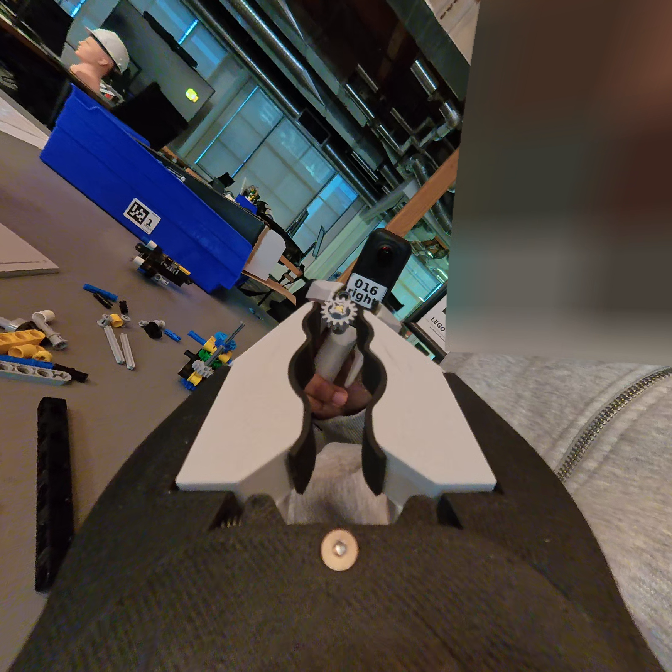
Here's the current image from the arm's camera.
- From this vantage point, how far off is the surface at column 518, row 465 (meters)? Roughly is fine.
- around 0.07 m
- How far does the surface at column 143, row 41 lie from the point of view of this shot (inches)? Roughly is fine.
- around 192 in
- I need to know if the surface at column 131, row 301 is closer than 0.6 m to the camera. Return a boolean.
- true
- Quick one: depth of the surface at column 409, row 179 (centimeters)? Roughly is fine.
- around 436 cm
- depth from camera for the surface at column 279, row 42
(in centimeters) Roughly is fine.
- around 421 cm
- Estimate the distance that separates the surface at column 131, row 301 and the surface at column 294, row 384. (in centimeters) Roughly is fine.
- around 28 cm
